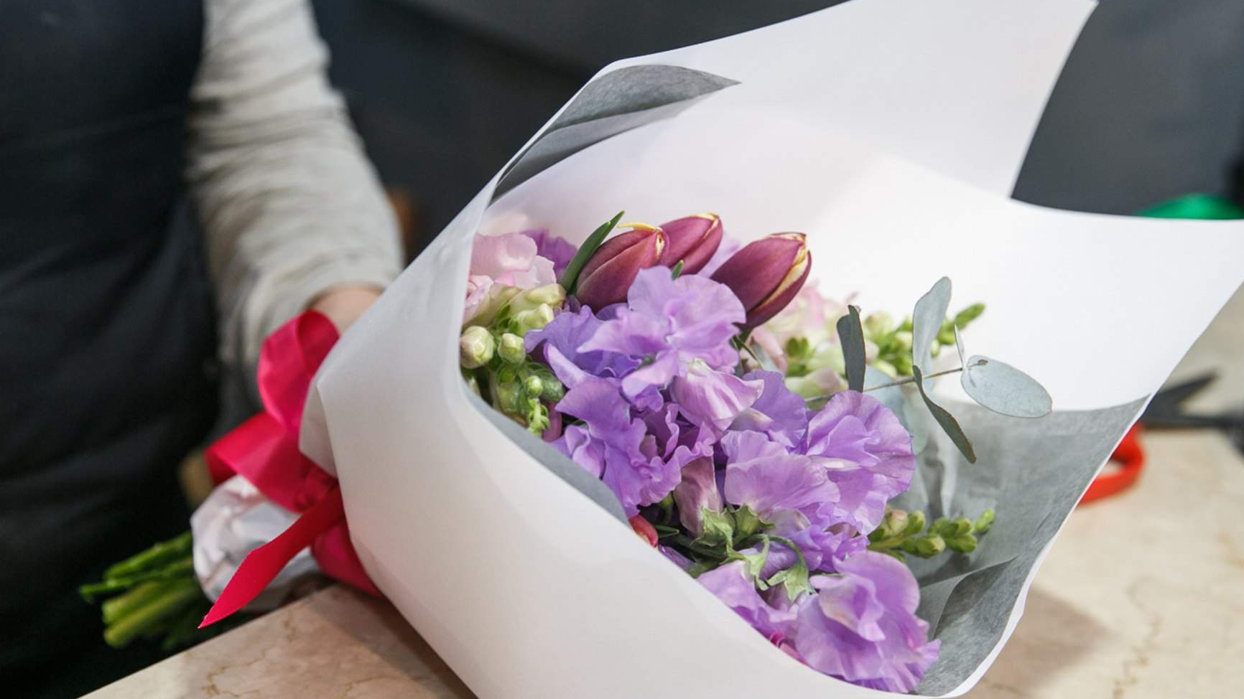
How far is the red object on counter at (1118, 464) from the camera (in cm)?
67.5
